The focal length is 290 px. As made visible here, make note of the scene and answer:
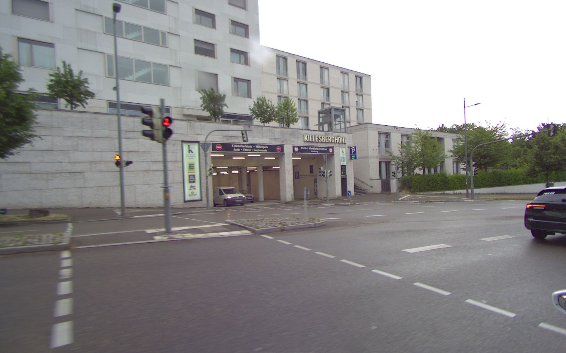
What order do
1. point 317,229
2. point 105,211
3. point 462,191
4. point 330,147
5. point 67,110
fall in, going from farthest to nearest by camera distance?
1. point 462,191
2. point 330,147
3. point 67,110
4. point 105,211
5. point 317,229

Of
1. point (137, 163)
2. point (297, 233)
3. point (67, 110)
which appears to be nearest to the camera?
point (297, 233)

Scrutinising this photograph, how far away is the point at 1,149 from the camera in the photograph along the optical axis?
1142cm

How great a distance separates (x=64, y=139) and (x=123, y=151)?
10.8ft

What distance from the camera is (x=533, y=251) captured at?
631 cm

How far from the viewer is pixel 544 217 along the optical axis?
6419mm

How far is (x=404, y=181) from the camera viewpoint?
33.5 metres

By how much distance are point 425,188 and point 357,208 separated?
827 inches

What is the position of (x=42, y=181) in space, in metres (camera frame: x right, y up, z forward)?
(-14.66, -0.15, 17.53)

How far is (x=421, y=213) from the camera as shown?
14.1 meters

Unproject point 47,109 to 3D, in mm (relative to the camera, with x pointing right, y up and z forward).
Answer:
(-14450, 4042, 17668)

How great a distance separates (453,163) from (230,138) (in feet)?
142

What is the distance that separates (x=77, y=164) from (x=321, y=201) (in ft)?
64.1

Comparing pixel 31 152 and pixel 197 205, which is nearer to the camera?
pixel 31 152

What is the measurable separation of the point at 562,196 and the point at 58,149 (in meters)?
23.3

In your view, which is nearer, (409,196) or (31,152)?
(31,152)

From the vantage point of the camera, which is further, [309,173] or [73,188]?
[309,173]

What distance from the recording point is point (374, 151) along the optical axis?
37143mm

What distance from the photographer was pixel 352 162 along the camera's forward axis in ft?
125

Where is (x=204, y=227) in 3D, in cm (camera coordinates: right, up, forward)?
(-238, -138, 853)

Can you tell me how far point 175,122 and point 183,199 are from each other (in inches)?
225

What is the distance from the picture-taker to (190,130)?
903 inches

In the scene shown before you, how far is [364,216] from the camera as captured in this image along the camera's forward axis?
12.8m
